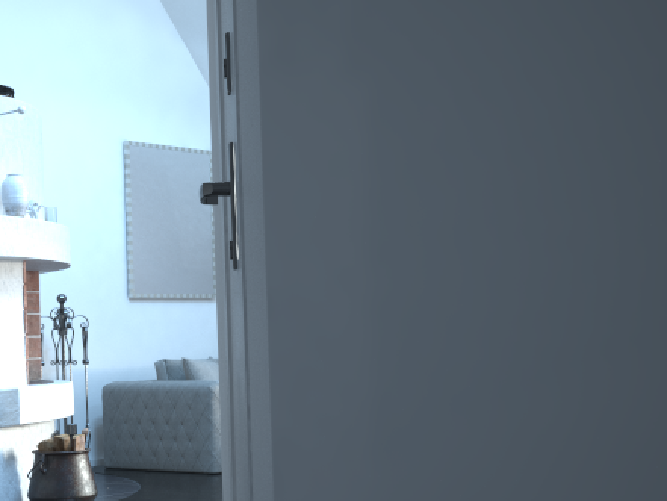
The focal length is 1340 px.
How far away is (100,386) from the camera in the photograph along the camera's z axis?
971 cm

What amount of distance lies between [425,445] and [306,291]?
233 mm

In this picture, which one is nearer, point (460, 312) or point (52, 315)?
point (460, 312)

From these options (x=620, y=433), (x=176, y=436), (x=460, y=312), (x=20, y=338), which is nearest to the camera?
(x=620, y=433)

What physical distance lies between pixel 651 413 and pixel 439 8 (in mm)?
479

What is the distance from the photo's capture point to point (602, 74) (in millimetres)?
1331

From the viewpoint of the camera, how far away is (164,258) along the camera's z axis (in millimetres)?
10292

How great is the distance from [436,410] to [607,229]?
0.27m

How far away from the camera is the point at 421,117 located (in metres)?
1.46

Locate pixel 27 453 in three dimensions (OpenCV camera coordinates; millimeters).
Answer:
(-1731, 1149, 7466)

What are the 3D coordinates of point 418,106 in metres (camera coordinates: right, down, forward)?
(0.09, -0.15, 1.46)

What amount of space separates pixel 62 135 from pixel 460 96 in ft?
27.7

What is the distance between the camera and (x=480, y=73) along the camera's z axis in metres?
1.42

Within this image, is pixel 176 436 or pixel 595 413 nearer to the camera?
pixel 595 413

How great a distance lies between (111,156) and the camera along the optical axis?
9971 mm

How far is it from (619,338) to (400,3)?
0.44m

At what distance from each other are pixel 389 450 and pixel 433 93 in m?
0.39

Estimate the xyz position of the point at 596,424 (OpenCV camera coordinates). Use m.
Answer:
(0.25, 0.17, 1.32)

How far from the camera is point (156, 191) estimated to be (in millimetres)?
10283

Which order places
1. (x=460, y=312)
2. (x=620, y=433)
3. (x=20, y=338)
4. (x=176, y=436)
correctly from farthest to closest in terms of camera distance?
1. (x=176, y=436)
2. (x=20, y=338)
3. (x=460, y=312)
4. (x=620, y=433)

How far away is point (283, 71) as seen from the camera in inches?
62.1

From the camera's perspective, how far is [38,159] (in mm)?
7990

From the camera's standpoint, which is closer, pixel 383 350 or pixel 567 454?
pixel 567 454
